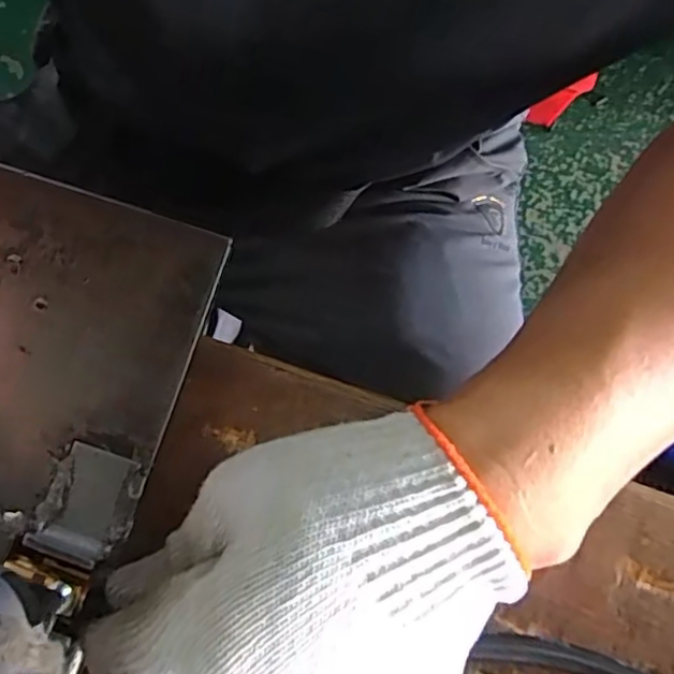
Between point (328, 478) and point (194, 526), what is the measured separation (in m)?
0.06

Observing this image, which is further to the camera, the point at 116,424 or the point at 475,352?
the point at 475,352

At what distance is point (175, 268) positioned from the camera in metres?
0.28

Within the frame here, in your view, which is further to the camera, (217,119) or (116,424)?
(217,119)

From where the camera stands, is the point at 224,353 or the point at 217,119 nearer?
the point at 224,353

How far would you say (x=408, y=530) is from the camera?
0.20 m

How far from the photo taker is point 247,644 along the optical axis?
18.6 cm

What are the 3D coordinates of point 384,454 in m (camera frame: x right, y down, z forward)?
(0.013, 0.036, 0.214)

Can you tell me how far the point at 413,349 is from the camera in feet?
1.29

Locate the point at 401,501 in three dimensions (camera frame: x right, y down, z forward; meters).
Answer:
(0.017, 0.048, 0.206)

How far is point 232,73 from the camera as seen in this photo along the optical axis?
1.008 ft

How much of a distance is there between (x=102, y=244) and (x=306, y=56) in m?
0.13

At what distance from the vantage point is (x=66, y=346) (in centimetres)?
27.0

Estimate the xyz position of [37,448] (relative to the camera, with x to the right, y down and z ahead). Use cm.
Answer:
(-12.6, 4.6, 26.1)

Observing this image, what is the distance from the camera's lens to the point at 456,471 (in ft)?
0.69

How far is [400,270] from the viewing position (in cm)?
41.2

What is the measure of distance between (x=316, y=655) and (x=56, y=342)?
0.535 feet

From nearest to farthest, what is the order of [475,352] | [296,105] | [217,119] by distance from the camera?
[296,105] < [217,119] < [475,352]

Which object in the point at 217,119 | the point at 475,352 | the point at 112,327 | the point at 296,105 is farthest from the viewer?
the point at 475,352

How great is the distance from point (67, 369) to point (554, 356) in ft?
0.63

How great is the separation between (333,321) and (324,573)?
0.766 feet

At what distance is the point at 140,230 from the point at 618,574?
24.5 cm

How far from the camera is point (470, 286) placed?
1.393ft
